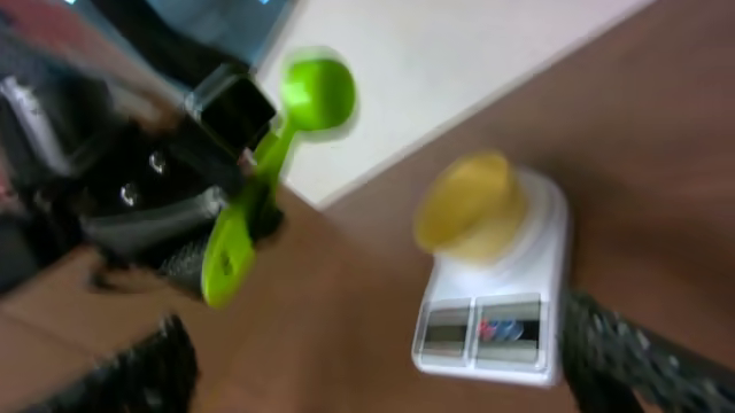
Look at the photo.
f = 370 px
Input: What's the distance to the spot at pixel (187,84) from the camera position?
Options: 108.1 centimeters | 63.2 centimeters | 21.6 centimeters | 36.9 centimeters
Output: 108.1 centimeters
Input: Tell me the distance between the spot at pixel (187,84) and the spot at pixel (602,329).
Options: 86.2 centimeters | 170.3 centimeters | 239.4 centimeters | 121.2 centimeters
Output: 121.2 centimeters
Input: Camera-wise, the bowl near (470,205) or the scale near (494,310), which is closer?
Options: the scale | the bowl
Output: the scale
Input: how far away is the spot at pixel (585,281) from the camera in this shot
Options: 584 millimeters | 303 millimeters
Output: 303 millimeters
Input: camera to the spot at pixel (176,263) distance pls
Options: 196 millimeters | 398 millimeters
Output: 196 millimeters
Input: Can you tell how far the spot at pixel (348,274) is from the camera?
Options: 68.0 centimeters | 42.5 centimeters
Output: 68.0 centimeters
